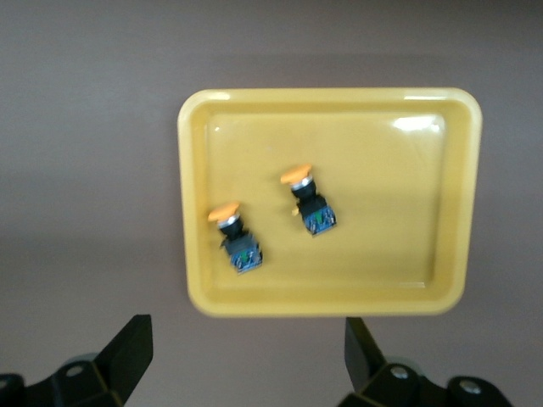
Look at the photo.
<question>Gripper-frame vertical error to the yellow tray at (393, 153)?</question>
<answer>9.5 centimeters up</answer>
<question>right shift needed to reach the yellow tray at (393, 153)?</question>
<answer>yes</answer>
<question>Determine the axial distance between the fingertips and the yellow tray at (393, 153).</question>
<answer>23.9 centimeters</answer>
